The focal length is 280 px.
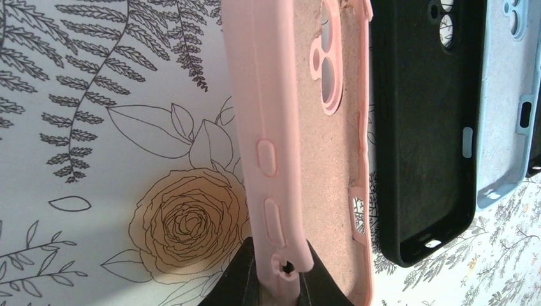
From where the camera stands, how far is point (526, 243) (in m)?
0.276

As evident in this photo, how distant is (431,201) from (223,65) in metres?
0.141

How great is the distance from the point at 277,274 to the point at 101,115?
0.203 feet

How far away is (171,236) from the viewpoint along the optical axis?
3.56 inches

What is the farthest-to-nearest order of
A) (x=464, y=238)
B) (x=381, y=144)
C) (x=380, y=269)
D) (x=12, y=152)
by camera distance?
(x=464, y=238), (x=380, y=269), (x=381, y=144), (x=12, y=152)

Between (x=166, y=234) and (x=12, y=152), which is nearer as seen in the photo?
(x=12, y=152)

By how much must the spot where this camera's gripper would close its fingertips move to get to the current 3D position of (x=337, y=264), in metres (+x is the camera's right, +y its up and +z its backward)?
(0.025, -0.011, -0.017)

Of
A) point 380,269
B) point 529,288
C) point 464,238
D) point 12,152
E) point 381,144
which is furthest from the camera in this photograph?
point 529,288

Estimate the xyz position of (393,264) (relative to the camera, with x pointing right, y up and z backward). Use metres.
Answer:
(0.071, -0.066, -0.160)

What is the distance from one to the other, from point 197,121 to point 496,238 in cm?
27.5

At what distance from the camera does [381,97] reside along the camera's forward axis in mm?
126

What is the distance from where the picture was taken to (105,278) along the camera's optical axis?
3.24 inches

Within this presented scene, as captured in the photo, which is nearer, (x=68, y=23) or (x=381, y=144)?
(x=68, y=23)

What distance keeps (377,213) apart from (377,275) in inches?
1.51

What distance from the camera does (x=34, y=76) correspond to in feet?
0.218

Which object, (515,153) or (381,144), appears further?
(515,153)

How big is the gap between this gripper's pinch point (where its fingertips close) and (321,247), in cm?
2.1

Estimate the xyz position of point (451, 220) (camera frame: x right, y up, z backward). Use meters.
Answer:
(0.112, -0.043, -0.170)

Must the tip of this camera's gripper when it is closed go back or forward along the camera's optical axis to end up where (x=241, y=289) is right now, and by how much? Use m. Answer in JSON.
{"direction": "back", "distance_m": 0.036}

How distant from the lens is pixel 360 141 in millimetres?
115

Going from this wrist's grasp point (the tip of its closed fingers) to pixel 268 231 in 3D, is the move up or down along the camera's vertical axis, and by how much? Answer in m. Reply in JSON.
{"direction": "up", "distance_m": 0.018}

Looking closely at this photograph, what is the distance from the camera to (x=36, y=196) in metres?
0.071

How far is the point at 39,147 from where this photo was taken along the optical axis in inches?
2.72

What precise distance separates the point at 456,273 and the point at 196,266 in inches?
8.08

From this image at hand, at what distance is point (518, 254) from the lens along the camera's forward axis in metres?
0.270

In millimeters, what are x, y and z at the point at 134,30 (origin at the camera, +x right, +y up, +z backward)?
(-38, 34, -75)

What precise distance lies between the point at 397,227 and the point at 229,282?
0.104m
